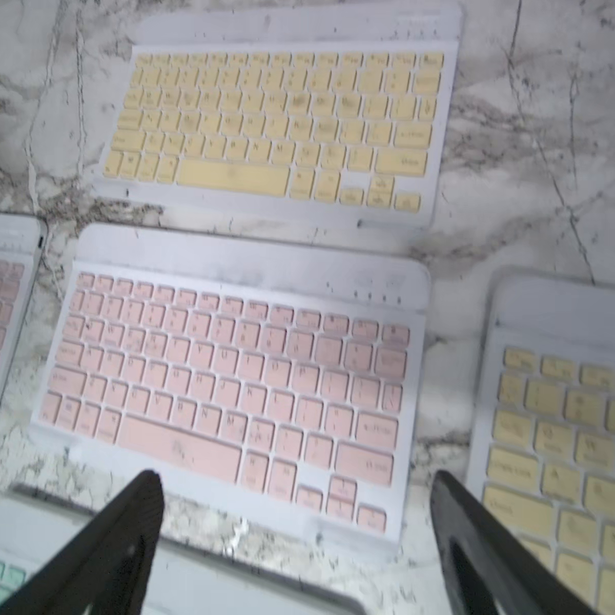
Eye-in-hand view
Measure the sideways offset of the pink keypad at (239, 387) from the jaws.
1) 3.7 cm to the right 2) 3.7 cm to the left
2)
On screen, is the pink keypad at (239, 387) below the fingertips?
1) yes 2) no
2)
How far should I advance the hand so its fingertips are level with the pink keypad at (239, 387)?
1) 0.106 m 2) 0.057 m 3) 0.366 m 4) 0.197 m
1)
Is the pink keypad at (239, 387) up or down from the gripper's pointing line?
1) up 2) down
2)
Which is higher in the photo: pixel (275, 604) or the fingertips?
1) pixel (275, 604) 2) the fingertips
2)
